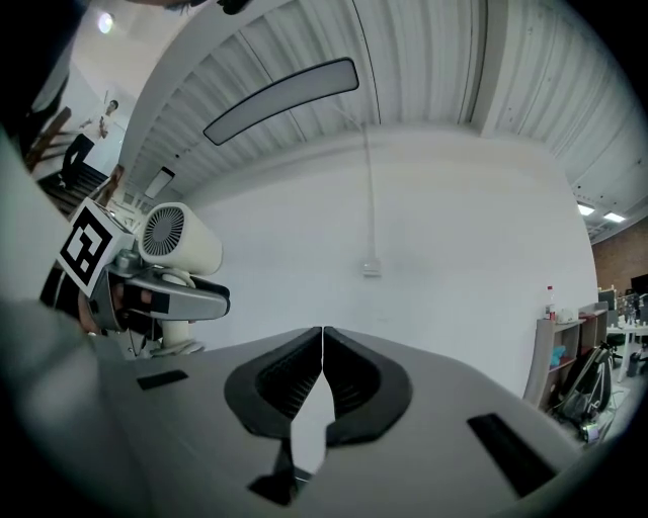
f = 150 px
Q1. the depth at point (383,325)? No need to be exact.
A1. 654 mm

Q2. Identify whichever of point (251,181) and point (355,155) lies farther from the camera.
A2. point (251,181)

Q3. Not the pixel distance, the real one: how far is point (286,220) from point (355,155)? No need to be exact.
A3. 686 mm

